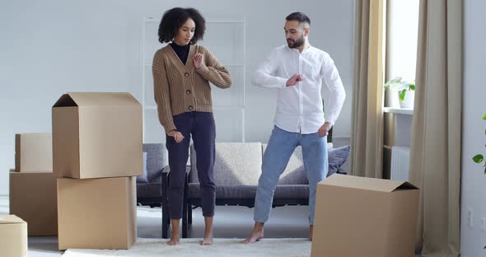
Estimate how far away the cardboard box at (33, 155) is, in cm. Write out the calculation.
Edge pixels: (34, 132), (34, 172)
True span: about 24.8 cm
Apparent span = 172 - 132 = 40 px
Focal length: about 760 px
Distance = focal length * true span / apparent span = 760 * 24.8 / 40 = 471.2 cm
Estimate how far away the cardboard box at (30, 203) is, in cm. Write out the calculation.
Edge pixels: (33, 172), (33, 235)
True span: about 39.4 cm
Apparent span = 235 - 172 = 63 px
Distance = focal length * true span / apparent span = 760 * 39.4 / 63 = 475.3 cm
